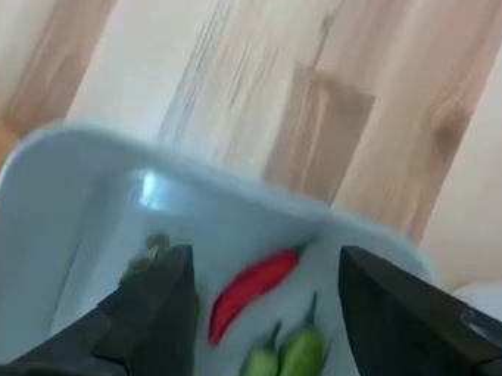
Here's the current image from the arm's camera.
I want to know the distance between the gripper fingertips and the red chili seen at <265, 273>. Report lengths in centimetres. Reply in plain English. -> Distance from the fingertips to the red chili seen at <265, 273>: 10.7 cm.
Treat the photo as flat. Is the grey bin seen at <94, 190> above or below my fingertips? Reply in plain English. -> In the photo, the grey bin seen at <94, 190> is above the fingertips.
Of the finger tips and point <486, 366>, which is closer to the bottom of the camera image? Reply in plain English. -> Point <486, 366> is closer to the bottom edge than the finger tips.
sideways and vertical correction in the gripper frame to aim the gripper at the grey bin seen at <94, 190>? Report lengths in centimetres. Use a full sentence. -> To line the gripper up with the grey bin seen at <94, 190> in its own frame, it should move 6.9 cm to the left and 2.1 cm down.
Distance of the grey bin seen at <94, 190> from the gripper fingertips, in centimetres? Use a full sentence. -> The gap from the gripper tips to the grey bin is around 13.1 cm.
